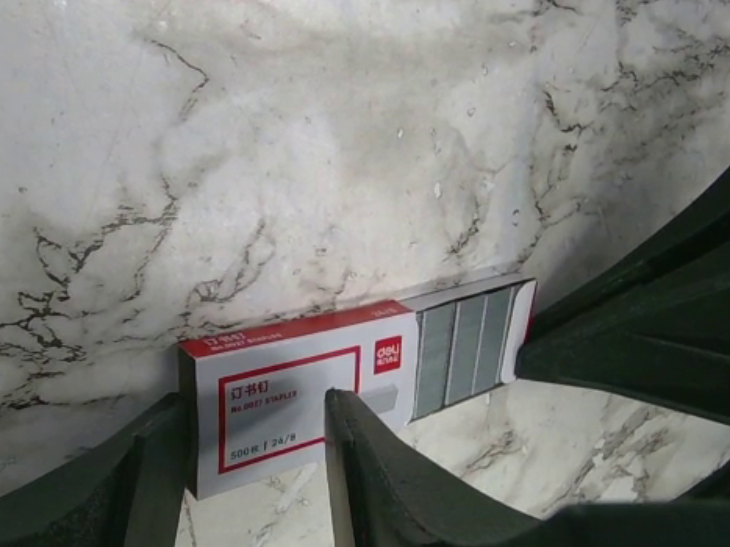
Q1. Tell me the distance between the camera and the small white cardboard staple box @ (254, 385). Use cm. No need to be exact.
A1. 15 cm

